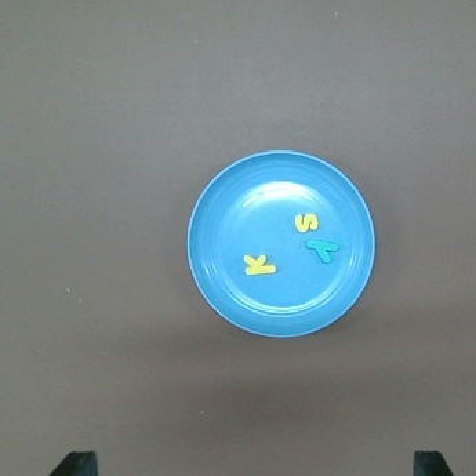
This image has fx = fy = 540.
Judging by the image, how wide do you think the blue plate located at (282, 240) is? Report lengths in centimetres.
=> approx. 19.7 cm
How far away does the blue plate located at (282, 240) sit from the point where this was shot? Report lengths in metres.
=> approx. 0.582 m
